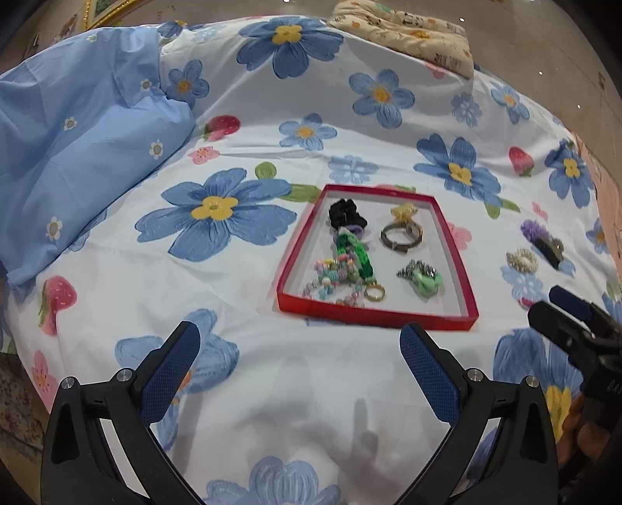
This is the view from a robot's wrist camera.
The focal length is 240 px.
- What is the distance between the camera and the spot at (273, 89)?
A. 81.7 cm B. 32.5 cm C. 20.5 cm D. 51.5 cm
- D.
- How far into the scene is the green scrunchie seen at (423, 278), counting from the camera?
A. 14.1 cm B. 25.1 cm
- B.
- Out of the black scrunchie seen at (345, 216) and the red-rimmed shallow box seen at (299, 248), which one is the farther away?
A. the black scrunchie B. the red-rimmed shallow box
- A.
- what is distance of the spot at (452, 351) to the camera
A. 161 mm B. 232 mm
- A.
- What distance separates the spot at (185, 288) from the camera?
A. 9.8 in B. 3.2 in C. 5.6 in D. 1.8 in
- A.
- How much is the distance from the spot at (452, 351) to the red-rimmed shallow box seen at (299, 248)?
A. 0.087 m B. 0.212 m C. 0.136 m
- B.
